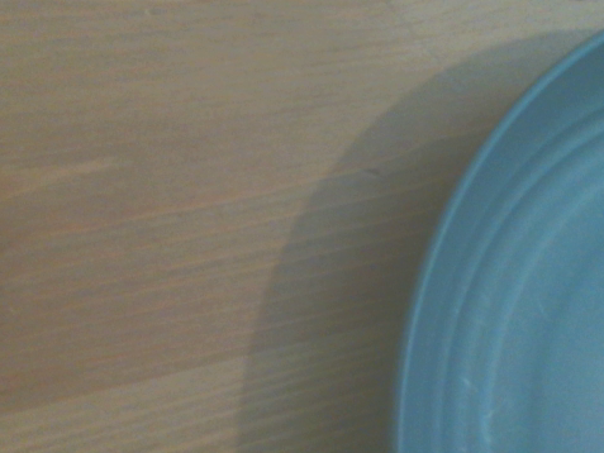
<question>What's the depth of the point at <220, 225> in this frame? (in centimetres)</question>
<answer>15.3 centimetres</answer>
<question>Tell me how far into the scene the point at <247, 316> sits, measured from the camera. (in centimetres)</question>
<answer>15.2 centimetres</answer>
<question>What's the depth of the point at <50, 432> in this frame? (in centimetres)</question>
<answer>13.9 centimetres</answer>
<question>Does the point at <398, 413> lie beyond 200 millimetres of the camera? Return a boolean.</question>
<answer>False</answer>
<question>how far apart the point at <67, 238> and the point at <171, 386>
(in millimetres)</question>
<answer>34 millimetres</answer>
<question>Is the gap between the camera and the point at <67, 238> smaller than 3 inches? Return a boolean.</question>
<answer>False</answer>
